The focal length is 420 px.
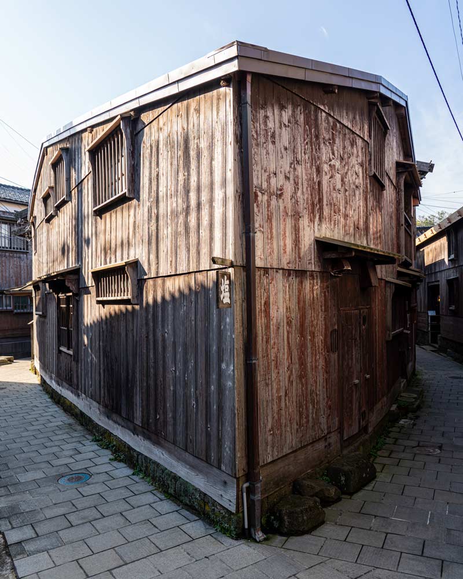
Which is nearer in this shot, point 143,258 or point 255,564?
point 255,564

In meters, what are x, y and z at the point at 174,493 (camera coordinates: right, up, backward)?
(-0.79, -2.84, -5.78)

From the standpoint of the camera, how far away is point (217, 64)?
4.92 m

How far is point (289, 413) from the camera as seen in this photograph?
5.41 m

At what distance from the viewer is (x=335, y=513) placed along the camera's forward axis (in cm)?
525

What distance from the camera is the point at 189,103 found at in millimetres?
5543

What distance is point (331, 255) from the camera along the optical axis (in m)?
6.05

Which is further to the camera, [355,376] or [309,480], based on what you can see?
[355,376]

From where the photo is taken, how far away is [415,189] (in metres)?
12.9

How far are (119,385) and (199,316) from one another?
304cm

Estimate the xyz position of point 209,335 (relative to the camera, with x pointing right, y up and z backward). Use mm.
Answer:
(-266, -563, -5090)

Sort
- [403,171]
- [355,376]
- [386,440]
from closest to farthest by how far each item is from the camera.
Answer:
[355,376] → [386,440] → [403,171]

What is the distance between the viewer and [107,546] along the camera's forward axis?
4570 millimetres

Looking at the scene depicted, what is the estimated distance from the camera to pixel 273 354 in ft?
17.1

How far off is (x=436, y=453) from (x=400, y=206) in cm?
608

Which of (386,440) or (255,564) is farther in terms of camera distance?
(386,440)

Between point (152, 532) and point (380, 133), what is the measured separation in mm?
8369

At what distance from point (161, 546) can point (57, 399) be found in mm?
8260

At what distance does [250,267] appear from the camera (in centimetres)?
485

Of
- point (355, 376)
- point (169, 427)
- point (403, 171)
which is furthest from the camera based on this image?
point (403, 171)

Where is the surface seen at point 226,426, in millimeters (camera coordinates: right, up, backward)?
(-64, -1583, -4809)

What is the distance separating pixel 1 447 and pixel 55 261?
5.26 m

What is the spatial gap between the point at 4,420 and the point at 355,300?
878 cm
